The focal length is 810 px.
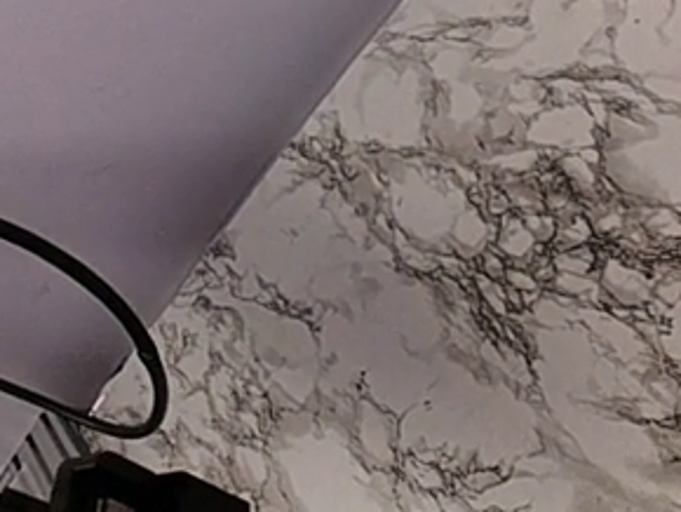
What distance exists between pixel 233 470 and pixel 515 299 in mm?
255

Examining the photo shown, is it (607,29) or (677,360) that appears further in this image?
(607,29)

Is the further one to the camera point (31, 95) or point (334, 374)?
point (31, 95)

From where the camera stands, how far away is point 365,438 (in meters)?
0.557

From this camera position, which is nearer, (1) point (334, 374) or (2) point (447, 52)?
(1) point (334, 374)

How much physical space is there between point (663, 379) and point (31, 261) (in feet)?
1.828

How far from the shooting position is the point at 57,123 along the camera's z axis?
698 millimetres

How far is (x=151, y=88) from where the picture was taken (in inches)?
29.11

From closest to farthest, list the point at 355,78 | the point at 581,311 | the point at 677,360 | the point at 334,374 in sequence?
1. the point at 677,360
2. the point at 581,311
3. the point at 334,374
4. the point at 355,78

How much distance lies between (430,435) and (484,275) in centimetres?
11.9

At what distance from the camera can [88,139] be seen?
0.720 m

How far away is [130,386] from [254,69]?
332 millimetres

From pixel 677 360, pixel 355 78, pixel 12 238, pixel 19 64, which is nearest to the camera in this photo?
pixel 677 360

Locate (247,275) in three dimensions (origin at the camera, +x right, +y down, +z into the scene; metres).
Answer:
(-0.082, 0.018, 0.715)

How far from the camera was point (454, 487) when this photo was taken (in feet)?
1.635

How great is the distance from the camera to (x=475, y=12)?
2.328ft

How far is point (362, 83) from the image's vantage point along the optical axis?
754mm

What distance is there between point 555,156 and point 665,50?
11.9 cm

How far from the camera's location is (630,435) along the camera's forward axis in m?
0.444

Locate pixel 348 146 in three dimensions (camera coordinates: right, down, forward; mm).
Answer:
(7, -97, 719)

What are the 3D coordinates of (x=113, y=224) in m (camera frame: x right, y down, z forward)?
(-0.219, -0.028, 0.763)

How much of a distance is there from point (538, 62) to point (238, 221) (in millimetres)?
314

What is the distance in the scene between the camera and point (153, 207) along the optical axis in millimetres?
781
